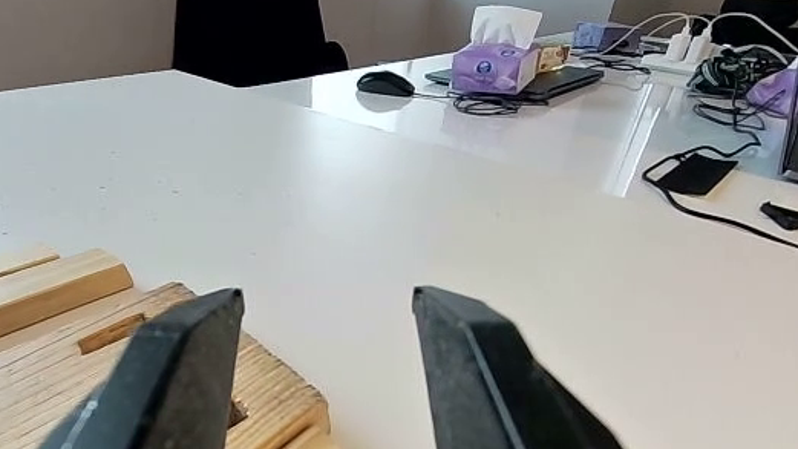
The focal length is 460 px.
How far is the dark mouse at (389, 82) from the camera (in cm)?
79.5
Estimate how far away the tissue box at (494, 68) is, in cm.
76.9
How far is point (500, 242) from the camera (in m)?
0.377
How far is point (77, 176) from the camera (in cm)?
46.1
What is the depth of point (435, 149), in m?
0.562
